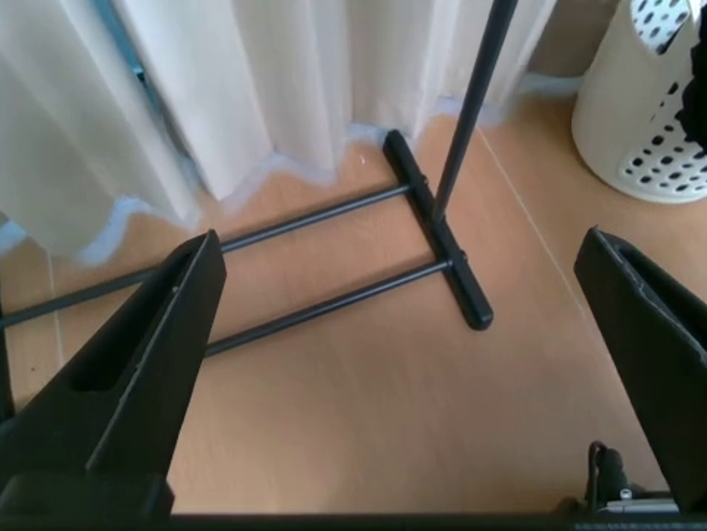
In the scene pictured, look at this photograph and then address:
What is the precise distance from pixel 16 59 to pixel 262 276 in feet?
1.454

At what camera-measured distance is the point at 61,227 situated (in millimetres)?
777

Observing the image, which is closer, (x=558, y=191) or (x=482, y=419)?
(x=482, y=419)

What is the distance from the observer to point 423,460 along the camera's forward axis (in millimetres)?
726

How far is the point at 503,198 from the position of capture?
91.3 cm

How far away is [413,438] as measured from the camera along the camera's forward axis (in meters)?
0.739

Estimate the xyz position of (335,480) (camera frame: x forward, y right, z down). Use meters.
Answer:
(0.716, -0.027, 0.317)

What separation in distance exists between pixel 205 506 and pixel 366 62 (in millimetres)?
724

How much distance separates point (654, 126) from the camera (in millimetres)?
736

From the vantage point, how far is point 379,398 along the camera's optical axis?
76.3 cm

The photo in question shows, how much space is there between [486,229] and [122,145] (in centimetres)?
61.1

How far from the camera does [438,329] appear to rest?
809 millimetres

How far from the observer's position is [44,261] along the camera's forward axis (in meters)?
0.855

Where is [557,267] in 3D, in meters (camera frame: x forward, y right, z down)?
(0.855, 0.365, 0.004)

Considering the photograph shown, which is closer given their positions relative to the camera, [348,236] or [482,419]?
[482,419]

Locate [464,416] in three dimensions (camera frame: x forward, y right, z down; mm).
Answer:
(752, 174, 236)

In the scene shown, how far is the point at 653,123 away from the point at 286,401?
0.718 m

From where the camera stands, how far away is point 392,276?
0.848m

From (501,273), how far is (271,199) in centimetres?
44.1

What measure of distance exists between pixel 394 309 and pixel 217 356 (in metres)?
0.299
